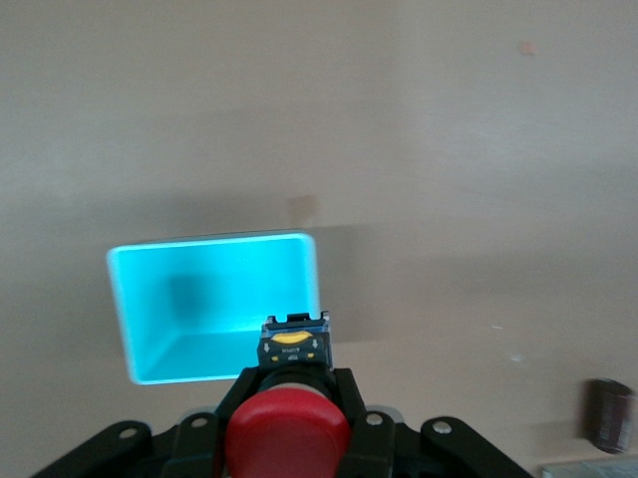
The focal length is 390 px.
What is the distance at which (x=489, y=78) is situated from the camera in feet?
1.056

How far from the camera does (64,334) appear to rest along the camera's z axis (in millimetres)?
360

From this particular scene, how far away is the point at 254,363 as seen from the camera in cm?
31.0

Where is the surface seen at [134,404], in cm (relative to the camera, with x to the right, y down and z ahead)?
(-18.4, 15.8, 37.4)

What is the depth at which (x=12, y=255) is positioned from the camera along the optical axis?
346 mm

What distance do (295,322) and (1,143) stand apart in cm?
32.8

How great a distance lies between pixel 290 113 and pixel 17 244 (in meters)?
0.272

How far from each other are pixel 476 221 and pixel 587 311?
0.141 metres

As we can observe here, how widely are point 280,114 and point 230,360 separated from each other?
0.689 feet

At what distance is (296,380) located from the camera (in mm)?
133

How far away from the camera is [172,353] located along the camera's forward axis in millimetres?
329

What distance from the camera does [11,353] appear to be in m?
0.363

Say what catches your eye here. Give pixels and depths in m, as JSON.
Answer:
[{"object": "bin", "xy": [198, 300], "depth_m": 0.354}, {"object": "red button", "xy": [287, 432], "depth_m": 0.114}]

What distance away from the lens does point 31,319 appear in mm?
357

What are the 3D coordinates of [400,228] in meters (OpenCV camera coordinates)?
(0.070, -0.013, 0.345)

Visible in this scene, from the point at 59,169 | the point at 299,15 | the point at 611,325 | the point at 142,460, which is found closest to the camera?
the point at 142,460

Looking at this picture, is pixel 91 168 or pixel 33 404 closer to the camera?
pixel 91 168

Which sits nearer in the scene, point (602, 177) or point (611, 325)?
point (602, 177)
